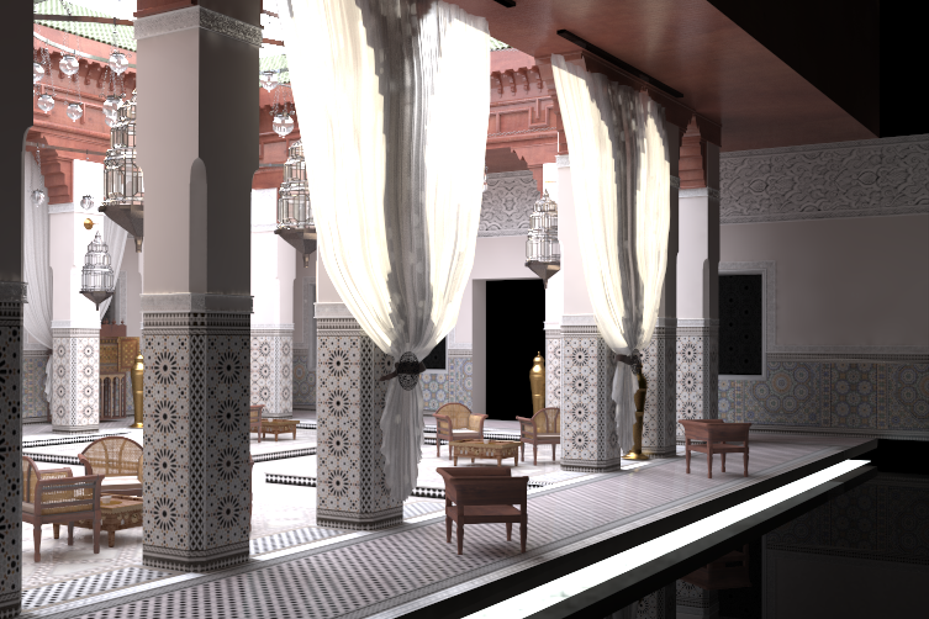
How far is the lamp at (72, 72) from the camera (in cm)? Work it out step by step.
Edge pixels: (68, 53), (77, 121)
Physical size ≈ 35.4 cm
Apparent size = sqrt((77 - 68)^2 + (121 - 53)^2) = 69 px
Focal length ≈ 1090 px
Depth = focal length * physical size / apparent size = 1090 * 35.4 / 69 = 559.2 cm
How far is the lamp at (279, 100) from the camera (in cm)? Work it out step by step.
Edge pixels: (272, 75), (285, 136)
Physical size ≈ 34.5 cm
Apparent size = sqrt((285 - 272)^2 + (136 - 75)^2) = 62 px
Depth = focal length * physical size / apparent size = 1090 * 34.5 / 62 = 606.5 cm
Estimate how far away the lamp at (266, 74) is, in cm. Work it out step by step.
Edge pixels: (263, 10), (270, 93)
Physical size ≈ 37.8 cm
Apparent size = sqrt((270 - 263)^2 + (93 - 10)^2) = 83 px
Depth = focal length * physical size / apparent size = 1090 * 37.8 / 83 = 496.4 cm
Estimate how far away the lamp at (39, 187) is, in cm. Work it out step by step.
Edge pixels: (31, 155), (41, 205)
Physical size ≈ 29.5 cm
Apparent size = sqrt((41 - 31)^2 + (205 - 155)^2) = 51 px
Depth = focal length * physical size / apparent size = 1090 * 29.5 / 51 = 630.5 cm
